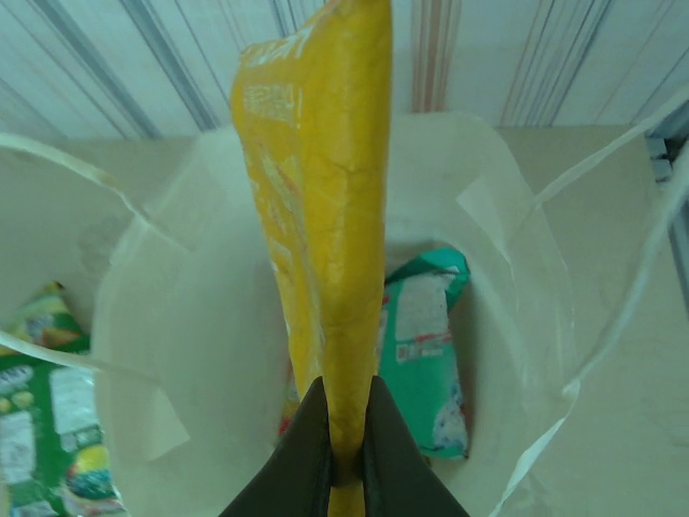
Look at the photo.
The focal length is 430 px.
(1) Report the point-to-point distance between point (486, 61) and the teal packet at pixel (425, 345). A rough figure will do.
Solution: 29 centimetres.
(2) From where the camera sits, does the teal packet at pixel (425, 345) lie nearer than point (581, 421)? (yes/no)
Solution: Yes.
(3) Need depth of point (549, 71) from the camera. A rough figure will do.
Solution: 42 centimetres.
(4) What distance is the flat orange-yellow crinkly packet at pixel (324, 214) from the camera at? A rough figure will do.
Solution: 6 centimetres.
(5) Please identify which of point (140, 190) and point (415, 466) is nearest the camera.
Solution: Point (415, 466).
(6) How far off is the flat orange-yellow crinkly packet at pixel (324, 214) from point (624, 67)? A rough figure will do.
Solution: 47 centimetres.
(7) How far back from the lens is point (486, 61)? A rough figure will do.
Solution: 41 centimetres.
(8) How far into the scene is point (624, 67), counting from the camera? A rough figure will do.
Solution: 40 centimetres.
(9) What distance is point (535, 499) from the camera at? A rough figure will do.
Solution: 36 centimetres.
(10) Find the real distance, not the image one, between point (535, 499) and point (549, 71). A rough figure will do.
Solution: 40 centimetres.
